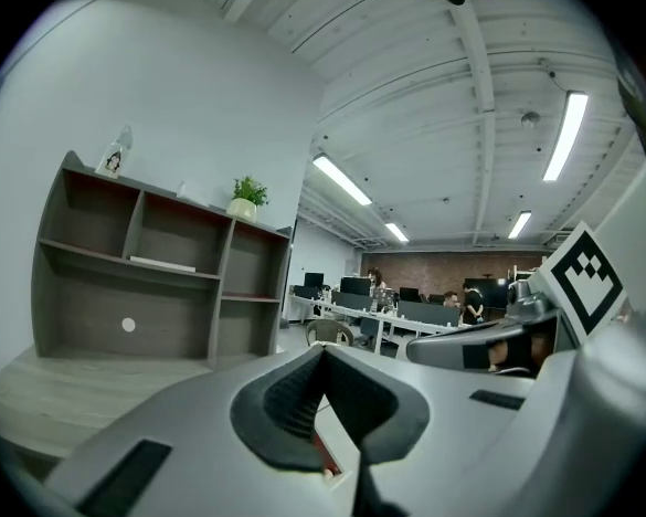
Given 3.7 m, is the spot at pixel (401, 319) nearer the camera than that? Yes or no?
yes
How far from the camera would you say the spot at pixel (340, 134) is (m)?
1.78 m
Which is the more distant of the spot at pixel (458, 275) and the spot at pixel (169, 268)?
the spot at pixel (458, 275)
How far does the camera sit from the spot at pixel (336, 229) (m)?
4.63 m
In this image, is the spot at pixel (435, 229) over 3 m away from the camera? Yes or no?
yes
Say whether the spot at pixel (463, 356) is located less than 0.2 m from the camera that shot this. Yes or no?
yes
